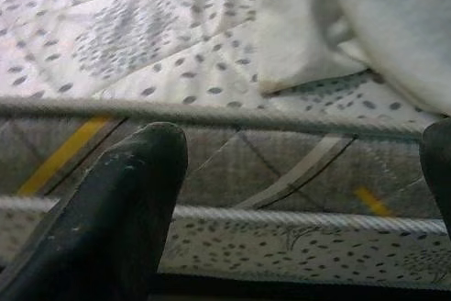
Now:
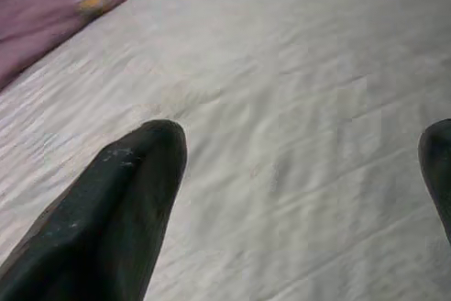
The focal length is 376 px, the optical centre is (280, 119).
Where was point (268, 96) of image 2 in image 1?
out of view
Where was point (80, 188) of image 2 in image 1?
on the gripper
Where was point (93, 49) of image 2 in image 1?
out of view
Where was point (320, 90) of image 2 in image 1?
out of view
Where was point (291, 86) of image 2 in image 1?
out of view
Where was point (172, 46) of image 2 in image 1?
out of view
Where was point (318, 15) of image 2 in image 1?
out of view
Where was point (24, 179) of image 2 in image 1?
out of view
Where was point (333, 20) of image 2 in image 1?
out of view
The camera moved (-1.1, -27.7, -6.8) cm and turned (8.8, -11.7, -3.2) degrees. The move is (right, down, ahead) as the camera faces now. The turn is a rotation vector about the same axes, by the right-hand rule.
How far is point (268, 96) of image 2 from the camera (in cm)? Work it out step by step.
In image 1: out of view, so can't triangulate
Estimated depth ≈ 72.0 cm
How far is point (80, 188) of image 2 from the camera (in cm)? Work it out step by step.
In image 1: it moves with the camera, so can't triangulate
Estimated depth ≈ 6.5 cm
